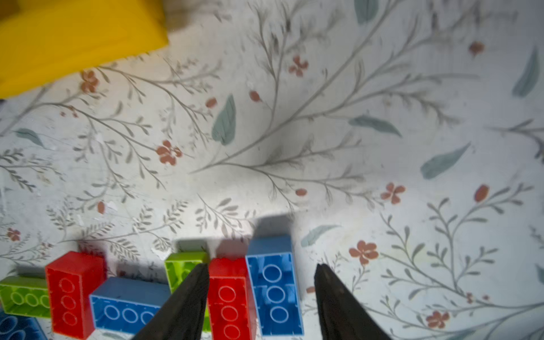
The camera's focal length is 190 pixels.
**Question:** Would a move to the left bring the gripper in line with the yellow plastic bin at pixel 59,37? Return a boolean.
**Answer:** True

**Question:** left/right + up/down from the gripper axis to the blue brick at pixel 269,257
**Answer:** Right: 0.3 cm, down: 2.7 cm

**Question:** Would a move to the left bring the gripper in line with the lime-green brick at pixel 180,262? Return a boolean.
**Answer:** True

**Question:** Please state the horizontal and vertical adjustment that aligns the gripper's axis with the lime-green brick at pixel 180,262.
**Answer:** Left: 6.9 cm, down: 4.7 cm

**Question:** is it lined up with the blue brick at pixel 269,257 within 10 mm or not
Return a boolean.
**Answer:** False

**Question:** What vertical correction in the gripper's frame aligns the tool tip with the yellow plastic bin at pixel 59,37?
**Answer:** Up: 10.0 cm

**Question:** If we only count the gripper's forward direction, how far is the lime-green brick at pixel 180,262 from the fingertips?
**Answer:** 4.4 cm

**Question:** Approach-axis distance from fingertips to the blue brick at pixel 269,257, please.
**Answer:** 3.2 cm

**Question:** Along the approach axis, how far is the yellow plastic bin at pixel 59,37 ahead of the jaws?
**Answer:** 5.4 cm

